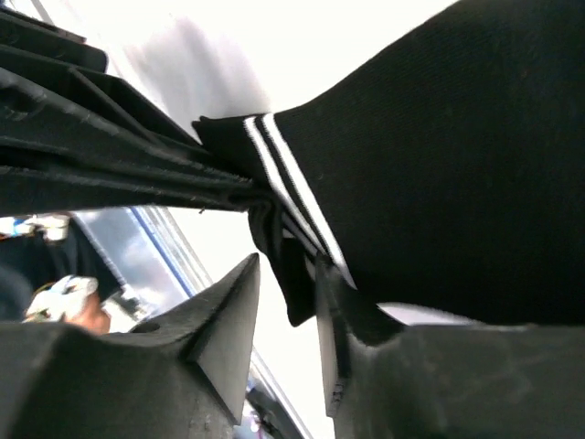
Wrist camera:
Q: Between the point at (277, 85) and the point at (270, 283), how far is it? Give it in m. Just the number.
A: 0.124
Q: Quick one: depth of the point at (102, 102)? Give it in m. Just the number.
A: 0.128
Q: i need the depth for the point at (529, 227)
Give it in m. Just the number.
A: 0.078
